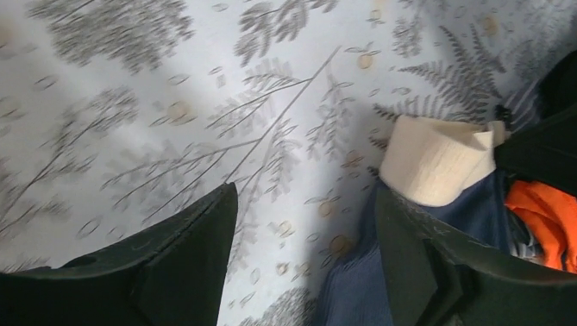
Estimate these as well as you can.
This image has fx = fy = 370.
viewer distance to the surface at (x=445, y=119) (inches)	9.5
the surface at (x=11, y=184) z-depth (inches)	6.1
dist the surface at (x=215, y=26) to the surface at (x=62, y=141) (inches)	3.3
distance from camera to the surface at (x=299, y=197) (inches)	8.2
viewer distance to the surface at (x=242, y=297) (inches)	7.9
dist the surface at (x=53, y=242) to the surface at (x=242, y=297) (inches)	3.7
